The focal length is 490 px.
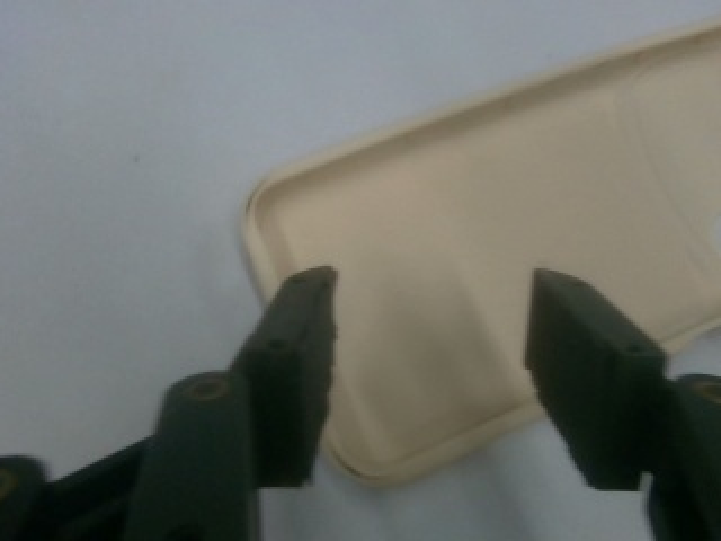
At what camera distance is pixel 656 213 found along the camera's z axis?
0.135 meters

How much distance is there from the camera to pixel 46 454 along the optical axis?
0.121 metres

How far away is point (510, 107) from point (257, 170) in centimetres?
7.5

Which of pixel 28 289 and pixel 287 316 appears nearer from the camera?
pixel 287 316

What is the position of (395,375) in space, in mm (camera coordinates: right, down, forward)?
(9, 27, 125)

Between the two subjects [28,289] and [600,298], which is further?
[28,289]

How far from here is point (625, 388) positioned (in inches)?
2.60

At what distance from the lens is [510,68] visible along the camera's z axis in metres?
0.145

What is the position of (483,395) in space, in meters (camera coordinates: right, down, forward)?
(0.032, 0.032, 0.124)

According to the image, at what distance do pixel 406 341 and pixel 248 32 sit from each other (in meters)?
0.102

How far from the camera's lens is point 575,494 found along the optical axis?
11.9 cm

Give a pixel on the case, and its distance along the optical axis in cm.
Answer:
(539, 226), 13.4 cm

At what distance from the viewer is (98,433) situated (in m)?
0.122

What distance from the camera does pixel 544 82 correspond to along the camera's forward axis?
0.469 ft

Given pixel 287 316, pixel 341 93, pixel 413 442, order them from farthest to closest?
1. pixel 341 93
2. pixel 413 442
3. pixel 287 316

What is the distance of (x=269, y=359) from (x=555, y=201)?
0.327 ft

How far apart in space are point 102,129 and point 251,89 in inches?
1.67

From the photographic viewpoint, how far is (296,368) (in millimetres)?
69
